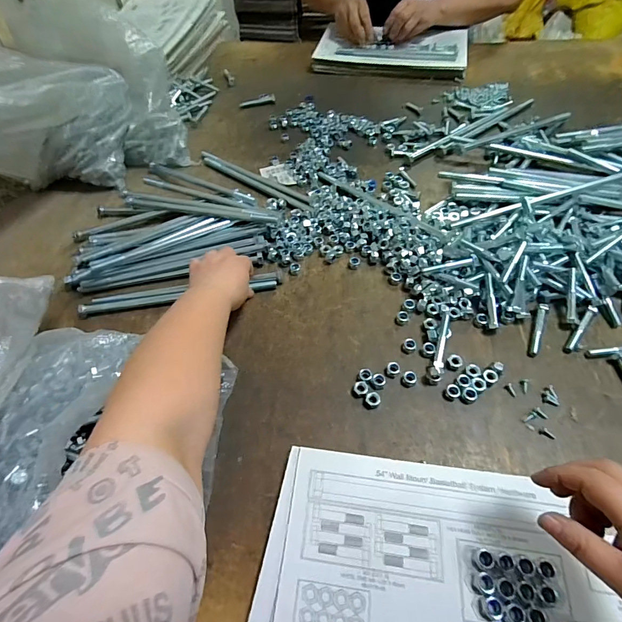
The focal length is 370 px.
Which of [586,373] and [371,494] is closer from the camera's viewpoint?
[371,494]

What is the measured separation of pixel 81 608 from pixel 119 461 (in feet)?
0.24

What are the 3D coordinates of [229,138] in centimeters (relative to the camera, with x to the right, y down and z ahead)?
(-16.5, -35.1, 75.4)

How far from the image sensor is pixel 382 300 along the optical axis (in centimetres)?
49.7

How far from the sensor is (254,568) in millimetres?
335

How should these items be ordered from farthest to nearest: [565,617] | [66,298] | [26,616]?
[66,298], [565,617], [26,616]

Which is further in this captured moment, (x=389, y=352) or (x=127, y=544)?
(x=389, y=352)

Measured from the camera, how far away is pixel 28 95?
514 millimetres

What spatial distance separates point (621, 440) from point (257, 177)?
2.034 feet

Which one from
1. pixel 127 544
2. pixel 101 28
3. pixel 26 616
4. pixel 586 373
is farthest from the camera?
pixel 101 28

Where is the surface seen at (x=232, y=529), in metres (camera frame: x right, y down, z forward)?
(-0.075, 0.208, 0.351)

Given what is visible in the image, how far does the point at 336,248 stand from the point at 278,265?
0.09 m

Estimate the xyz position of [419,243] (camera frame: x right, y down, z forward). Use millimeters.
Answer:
(151, -93, 520)

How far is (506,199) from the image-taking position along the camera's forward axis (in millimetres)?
570

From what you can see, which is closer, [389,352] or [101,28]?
[389,352]

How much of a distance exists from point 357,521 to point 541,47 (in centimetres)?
115.0

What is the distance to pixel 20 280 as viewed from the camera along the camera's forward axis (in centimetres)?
41.5

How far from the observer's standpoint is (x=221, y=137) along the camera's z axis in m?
0.76

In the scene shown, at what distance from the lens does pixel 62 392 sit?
38.3cm

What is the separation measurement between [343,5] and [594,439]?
3.237 ft

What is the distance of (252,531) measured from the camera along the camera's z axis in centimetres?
35.2

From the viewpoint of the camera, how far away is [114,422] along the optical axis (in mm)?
229

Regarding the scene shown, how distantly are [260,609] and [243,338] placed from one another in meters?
0.26
